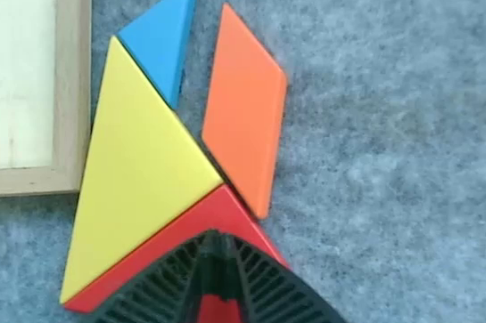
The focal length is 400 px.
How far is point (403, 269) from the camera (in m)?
0.126
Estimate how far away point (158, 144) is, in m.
0.134
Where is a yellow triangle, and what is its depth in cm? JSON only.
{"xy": [148, 170], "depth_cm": 13.4}
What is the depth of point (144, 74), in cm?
14.1
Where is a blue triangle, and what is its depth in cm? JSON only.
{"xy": [156, 38], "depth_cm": 13.9}
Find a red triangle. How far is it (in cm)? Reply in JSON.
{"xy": [219, 210], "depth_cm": 12.8}
